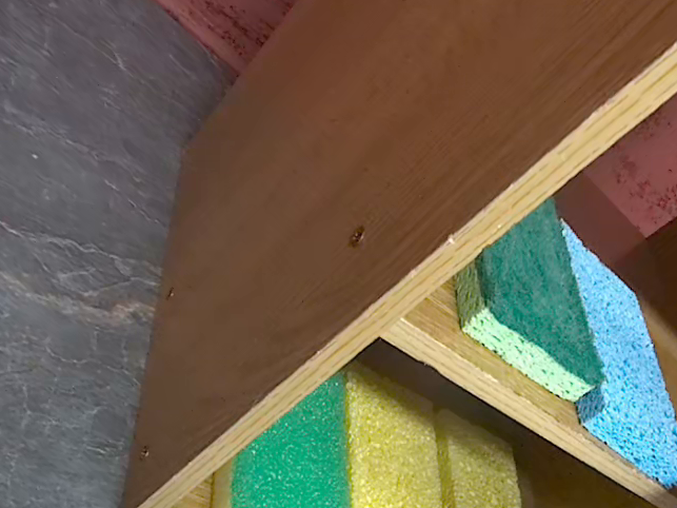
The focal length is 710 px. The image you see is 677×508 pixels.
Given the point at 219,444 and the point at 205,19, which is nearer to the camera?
the point at 219,444

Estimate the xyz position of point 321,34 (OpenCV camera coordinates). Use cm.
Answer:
(-0.6, -10.0, 39.5)

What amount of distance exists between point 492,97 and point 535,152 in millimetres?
39

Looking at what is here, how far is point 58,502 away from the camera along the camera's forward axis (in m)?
0.309

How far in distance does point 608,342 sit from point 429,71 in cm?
14.5

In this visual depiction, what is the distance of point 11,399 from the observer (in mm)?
324

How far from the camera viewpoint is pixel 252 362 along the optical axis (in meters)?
0.286

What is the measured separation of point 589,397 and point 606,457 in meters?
0.028

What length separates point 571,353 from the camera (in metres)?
0.275

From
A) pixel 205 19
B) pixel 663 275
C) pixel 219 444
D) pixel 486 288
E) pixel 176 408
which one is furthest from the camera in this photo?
pixel 205 19

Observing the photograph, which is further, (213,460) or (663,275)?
(663,275)

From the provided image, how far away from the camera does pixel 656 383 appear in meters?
0.343

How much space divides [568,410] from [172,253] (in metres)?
0.247

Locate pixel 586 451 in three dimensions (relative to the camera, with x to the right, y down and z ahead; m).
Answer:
(0.108, 0.080, 0.290)

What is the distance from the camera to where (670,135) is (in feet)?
2.064

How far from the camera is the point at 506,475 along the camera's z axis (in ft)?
1.590

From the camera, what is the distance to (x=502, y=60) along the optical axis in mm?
239

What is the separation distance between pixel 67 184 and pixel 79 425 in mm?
139

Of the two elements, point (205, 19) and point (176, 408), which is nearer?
point (176, 408)

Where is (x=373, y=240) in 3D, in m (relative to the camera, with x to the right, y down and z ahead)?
(0.013, -0.002, 0.254)

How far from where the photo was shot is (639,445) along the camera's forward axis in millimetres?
301

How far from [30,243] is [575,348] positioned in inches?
10.62

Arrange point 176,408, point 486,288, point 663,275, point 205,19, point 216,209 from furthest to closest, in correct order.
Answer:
point 205,19
point 663,275
point 216,209
point 176,408
point 486,288
